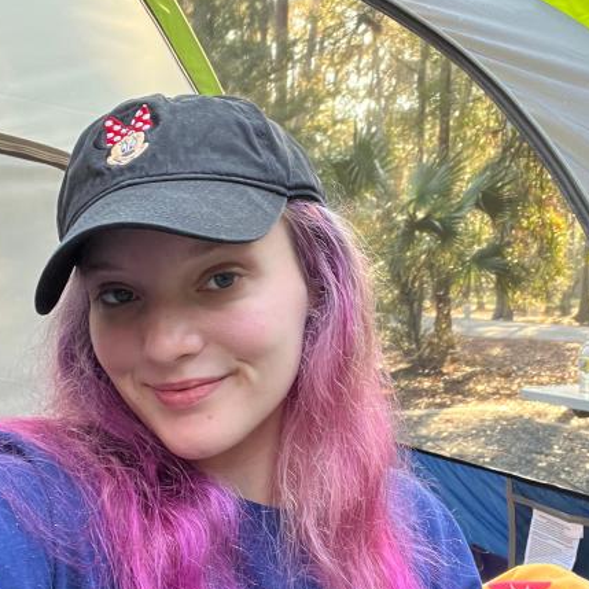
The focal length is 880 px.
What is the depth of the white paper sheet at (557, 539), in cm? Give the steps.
Endpoints: (538, 508), (526, 565)
Physical size ~ 17.3 cm
Size in the image = sqrt((538 - 526)**2 + (565 - 508)**2) = 58 px
Distance = focal length * physical size / size in the image = 880 * 17.3 / 58 = 262.5 cm
